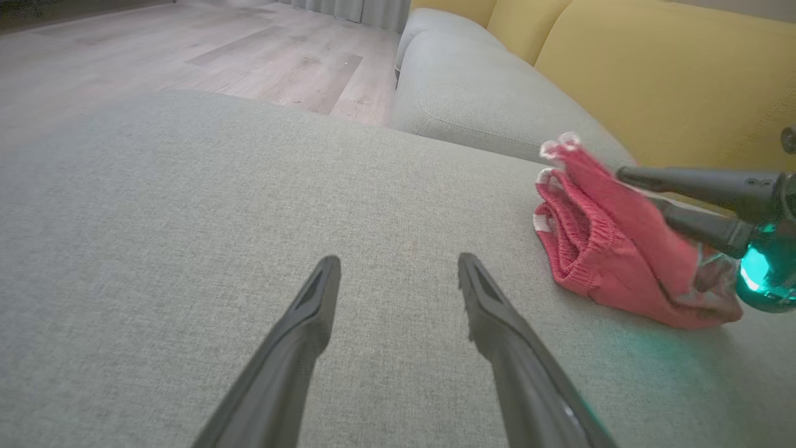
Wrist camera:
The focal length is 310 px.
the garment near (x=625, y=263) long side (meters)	0.173
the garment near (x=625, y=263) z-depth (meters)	0.209
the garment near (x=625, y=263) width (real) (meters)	0.076
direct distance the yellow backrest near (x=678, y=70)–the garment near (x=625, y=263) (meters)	0.807
